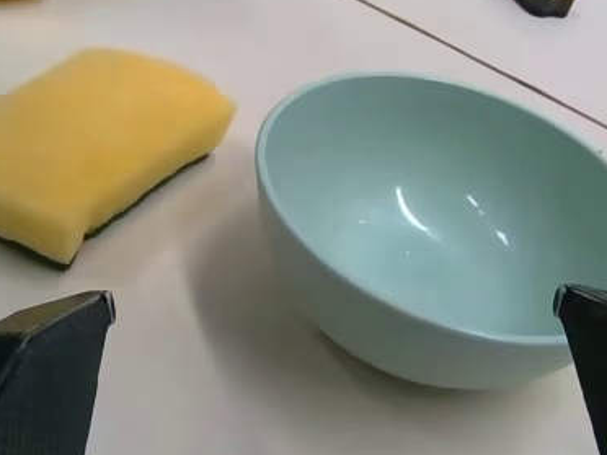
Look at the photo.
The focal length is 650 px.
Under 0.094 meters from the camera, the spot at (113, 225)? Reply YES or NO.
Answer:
NO
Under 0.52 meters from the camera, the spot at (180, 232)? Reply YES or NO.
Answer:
YES
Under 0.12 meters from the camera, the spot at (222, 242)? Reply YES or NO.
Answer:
NO
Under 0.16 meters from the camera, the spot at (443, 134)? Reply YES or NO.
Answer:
NO
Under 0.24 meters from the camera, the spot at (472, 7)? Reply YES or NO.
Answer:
NO
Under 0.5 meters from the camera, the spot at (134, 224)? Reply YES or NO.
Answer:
YES
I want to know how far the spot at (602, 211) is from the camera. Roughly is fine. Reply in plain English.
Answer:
Its depth is about 0.22 meters.
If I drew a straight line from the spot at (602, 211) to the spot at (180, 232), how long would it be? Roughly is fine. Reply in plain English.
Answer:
It comes to 0.15 meters.
